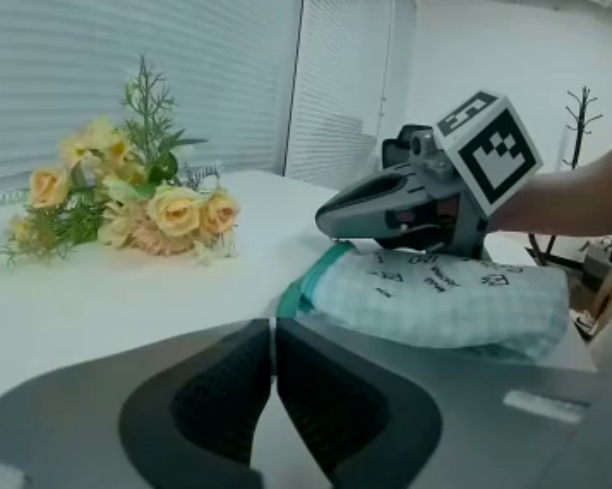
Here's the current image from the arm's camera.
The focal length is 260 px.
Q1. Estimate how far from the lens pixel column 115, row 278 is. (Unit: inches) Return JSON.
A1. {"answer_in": 6.7}

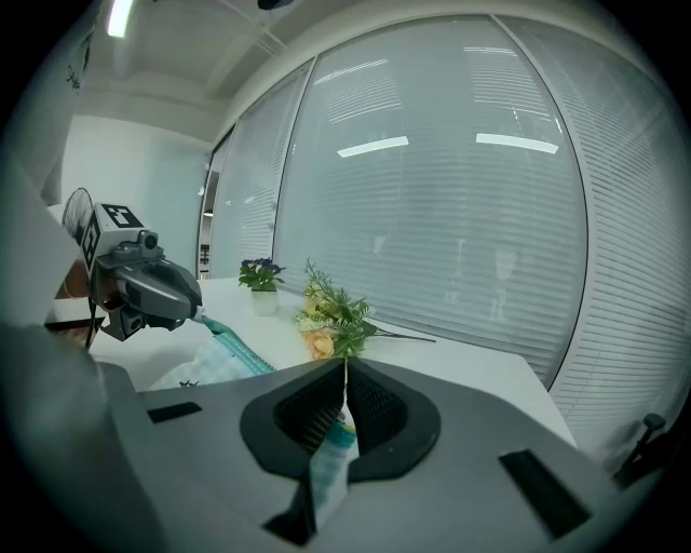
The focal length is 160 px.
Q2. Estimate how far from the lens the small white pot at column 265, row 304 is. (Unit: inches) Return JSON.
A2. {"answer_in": 14.9}

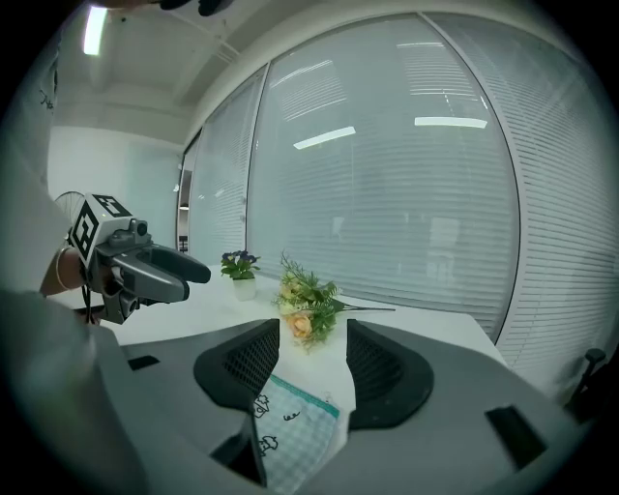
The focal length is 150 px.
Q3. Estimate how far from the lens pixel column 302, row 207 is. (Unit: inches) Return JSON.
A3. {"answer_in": 21.9}

